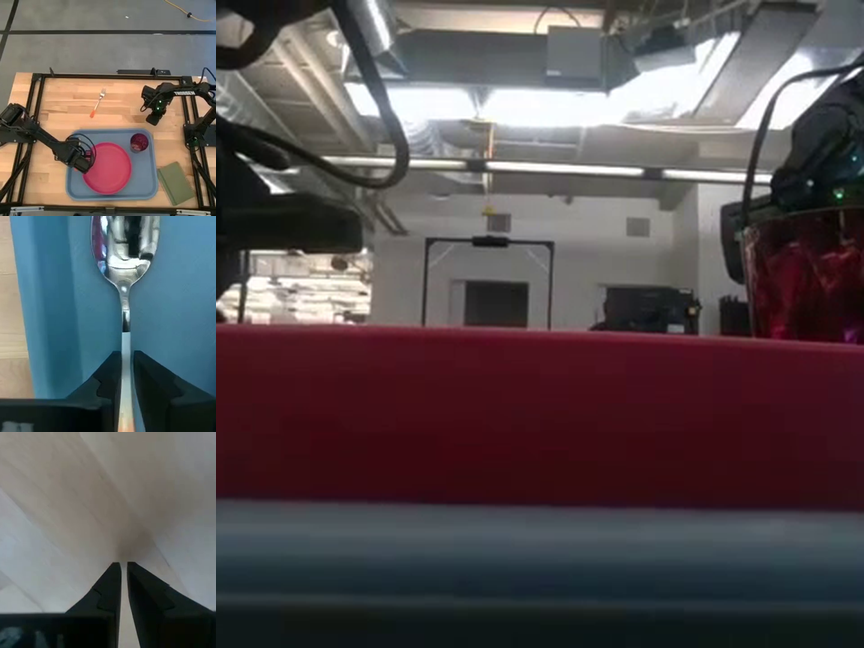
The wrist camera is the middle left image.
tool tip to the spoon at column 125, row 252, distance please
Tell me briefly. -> Straight-line range from the fingertips to the spoon at column 125, row 252: 57 millimeters.
